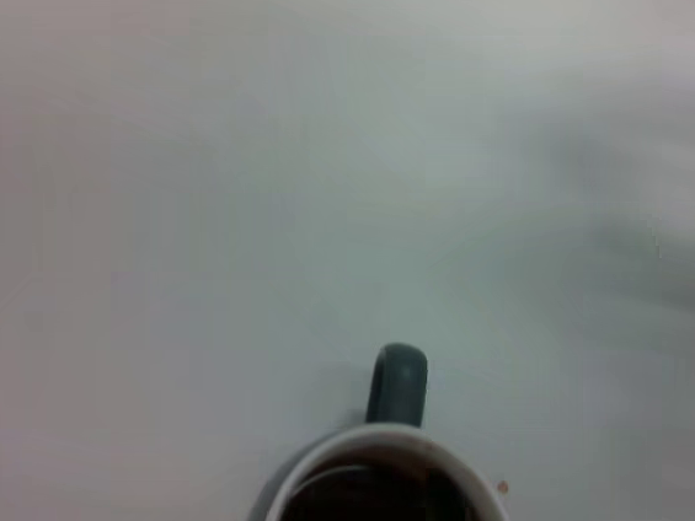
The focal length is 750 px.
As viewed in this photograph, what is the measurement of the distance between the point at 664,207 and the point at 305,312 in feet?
0.621

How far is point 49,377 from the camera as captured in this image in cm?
31.5

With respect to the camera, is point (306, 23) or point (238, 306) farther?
point (306, 23)

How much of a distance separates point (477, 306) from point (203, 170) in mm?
146

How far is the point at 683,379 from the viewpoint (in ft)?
1.136

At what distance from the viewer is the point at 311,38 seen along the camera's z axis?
39.6 cm

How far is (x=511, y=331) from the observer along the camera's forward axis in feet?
1.135

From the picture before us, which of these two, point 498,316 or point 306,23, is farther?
point 306,23

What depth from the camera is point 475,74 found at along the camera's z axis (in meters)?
0.399

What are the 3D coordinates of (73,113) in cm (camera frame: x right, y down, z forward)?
(-13.3, -7.1, 36.4)

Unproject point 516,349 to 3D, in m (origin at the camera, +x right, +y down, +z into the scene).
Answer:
(0.077, 0.041, 0.343)

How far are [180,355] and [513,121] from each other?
0.675 feet

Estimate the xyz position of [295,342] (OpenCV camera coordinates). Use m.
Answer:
(-0.023, 0.036, 0.333)

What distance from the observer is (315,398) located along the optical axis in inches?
12.76

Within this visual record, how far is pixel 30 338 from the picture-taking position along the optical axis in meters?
0.321

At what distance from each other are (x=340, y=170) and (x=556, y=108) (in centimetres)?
12.2

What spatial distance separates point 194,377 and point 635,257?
216mm

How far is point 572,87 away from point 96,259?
25.8 centimetres

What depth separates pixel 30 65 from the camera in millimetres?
371

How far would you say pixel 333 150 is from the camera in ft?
1.219

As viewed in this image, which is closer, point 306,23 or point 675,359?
point 675,359
